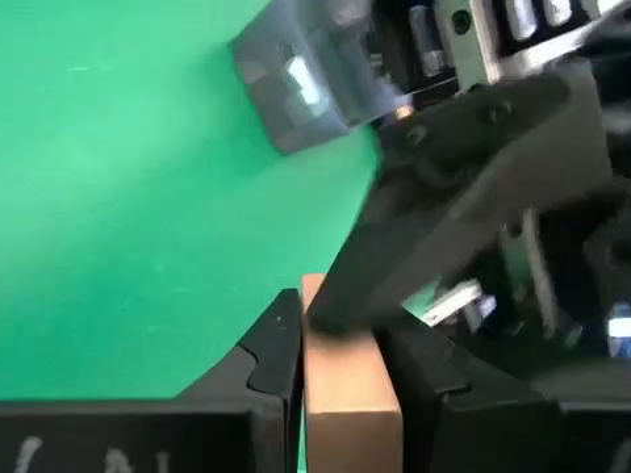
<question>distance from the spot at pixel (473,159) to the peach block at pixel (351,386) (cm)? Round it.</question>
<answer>6 cm</answer>
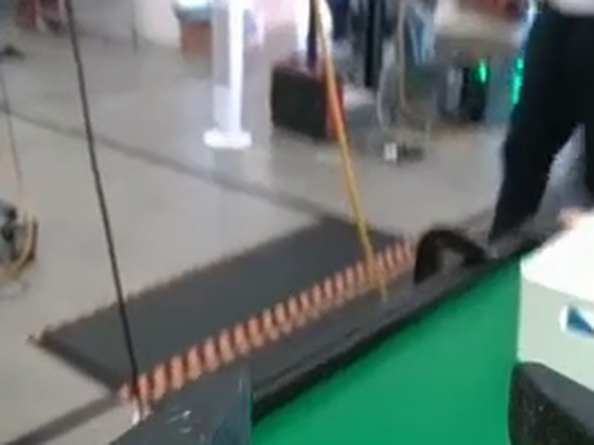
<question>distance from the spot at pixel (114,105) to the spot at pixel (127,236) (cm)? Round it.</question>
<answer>213 cm</answer>
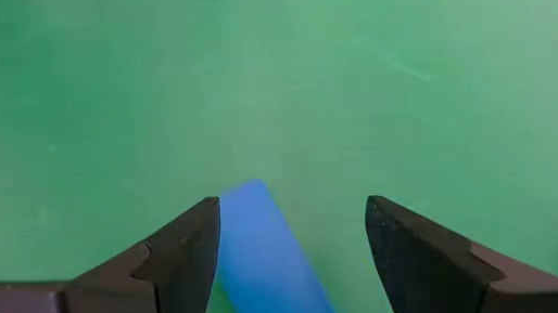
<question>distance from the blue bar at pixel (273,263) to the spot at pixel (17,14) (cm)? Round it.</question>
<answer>18 cm</answer>
